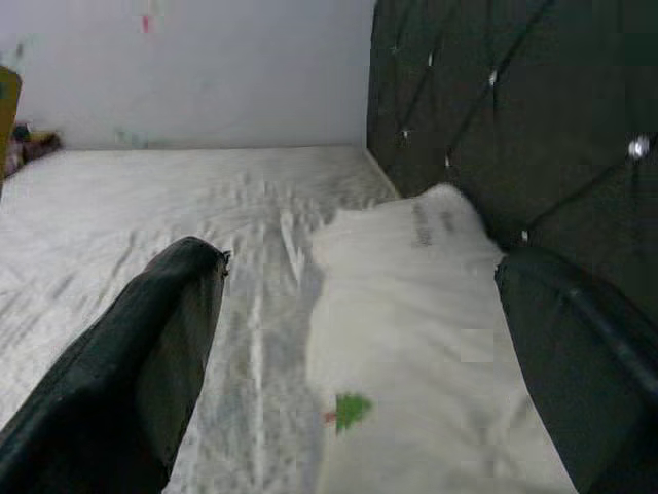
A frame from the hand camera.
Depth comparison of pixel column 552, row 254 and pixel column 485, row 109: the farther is pixel column 485, row 109.
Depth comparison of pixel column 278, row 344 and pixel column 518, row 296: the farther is pixel column 278, row 344.
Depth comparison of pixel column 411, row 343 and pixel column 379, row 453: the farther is pixel column 411, row 343.
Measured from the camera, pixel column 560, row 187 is 0.51m away.
